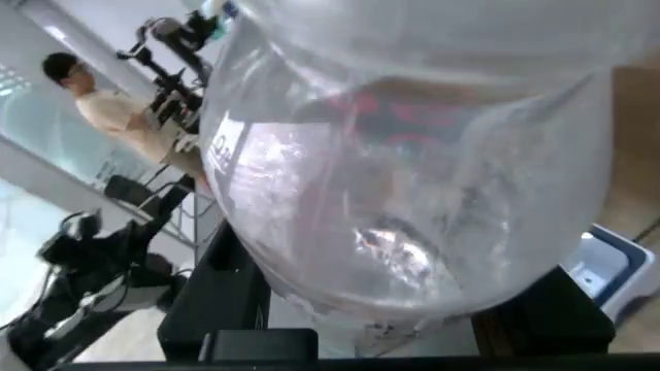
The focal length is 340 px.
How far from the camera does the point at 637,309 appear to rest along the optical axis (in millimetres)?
372

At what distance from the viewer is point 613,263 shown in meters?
0.364

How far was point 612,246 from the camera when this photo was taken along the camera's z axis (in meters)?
0.381

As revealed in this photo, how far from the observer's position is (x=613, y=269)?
1.182 ft

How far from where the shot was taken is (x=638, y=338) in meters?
0.361

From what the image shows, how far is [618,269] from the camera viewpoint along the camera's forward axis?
1.171ft

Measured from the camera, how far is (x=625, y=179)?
1.511 ft
